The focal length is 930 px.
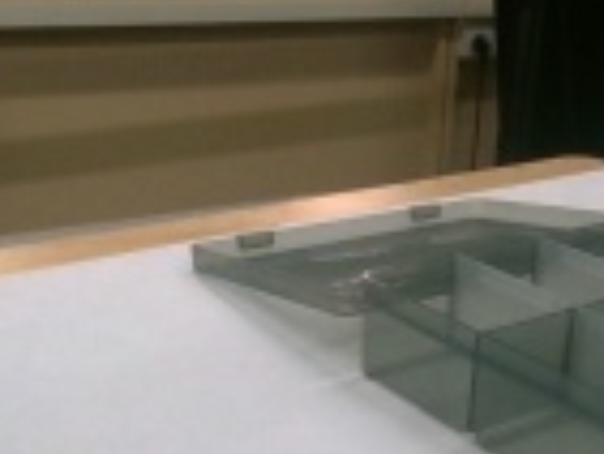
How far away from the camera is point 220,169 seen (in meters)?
1.801

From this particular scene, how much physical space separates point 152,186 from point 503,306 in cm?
143.1

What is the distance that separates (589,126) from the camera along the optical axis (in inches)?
47.97

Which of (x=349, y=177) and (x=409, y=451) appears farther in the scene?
(x=349, y=177)

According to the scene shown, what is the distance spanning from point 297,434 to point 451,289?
98mm

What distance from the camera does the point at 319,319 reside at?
42.1 centimetres

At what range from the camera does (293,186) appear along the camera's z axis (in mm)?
1888

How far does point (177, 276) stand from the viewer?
18.36 inches

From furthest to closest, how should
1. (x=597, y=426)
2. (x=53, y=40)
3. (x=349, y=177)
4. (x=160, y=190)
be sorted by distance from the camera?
(x=349, y=177), (x=160, y=190), (x=53, y=40), (x=597, y=426)

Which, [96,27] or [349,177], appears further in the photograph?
[349,177]

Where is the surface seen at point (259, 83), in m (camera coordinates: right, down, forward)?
(-0.079, -0.268, 1.799)

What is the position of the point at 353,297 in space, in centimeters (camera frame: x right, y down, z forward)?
(2.4, 3.3, 42.2)

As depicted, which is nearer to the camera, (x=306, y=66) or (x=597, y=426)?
(x=597, y=426)

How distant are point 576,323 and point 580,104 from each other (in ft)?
3.144

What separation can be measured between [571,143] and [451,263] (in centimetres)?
93.0

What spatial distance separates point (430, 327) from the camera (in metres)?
0.320

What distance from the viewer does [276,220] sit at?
632mm

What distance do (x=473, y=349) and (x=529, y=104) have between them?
0.973 metres

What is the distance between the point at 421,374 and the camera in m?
0.337

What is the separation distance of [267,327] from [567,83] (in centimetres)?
92.2

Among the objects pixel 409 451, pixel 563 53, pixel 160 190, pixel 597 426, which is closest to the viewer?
pixel 597 426

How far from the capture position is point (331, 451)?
0.309 meters

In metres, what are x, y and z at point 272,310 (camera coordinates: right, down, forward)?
(-0.014, 0.039, 0.430)
